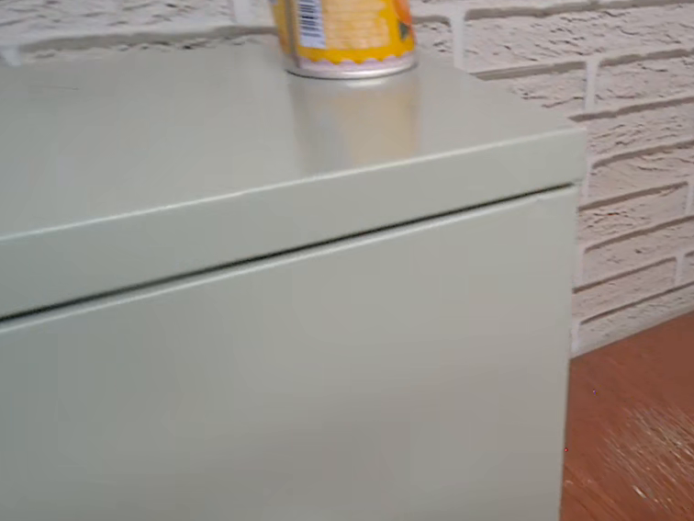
d_depth(point (526, 392), point (502, 227)): 3.7 cm
d_depth(point (607, 416), point (27, 507)): 37.4 cm
d_depth(point (300, 84), point (11, 187)): 9.0 cm
estimated depth of point (452, 300): 24.4 cm
